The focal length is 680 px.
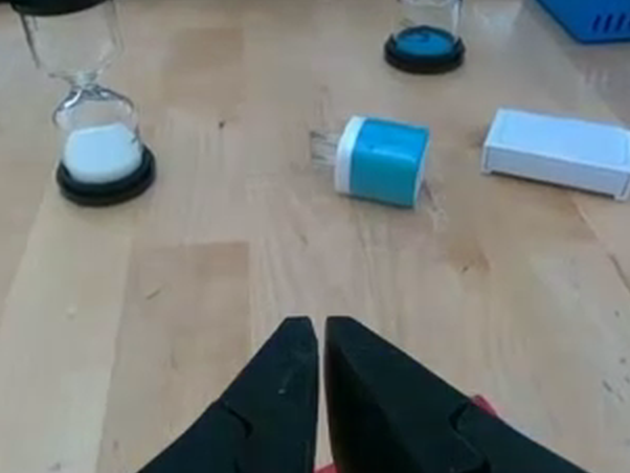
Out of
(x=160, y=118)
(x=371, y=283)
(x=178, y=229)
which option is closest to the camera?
(x=371, y=283)

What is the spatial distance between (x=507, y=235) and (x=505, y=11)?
22.8cm

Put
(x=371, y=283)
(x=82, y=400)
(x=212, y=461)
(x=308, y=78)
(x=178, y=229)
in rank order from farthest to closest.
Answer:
1. (x=308, y=78)
2. (x=178, y=229)
3. (x=371, y=283)
4. (x=82, y=400)
5. (x=212, y=461)

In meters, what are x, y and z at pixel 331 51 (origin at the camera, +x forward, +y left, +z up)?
(0.410, -0.009, 0.112)

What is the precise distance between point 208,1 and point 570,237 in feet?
1.017

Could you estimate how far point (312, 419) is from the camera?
73 mm

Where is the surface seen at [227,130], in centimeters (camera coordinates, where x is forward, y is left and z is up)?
(34.2, 4.6, 5.4)

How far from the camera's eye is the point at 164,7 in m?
0.464

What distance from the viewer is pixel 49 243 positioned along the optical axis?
0.277 metres

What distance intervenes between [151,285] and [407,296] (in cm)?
9.7

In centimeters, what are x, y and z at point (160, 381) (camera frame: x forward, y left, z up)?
(22.5, 5.2, -4.9)

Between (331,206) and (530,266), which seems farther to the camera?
(331,206)

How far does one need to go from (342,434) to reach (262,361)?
1.7 cm

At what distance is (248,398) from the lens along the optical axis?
76 millimetres

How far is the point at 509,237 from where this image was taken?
282 millimetres

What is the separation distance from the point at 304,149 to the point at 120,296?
0.121m

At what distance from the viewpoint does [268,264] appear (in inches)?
10.60

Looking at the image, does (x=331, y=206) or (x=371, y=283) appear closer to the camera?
(x=371, y=283)

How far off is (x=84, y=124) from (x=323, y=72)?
0.155m

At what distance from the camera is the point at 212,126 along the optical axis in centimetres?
34.6

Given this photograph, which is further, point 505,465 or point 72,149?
point 72,149

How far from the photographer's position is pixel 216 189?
305 millimetres

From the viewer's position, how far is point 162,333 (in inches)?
9.48
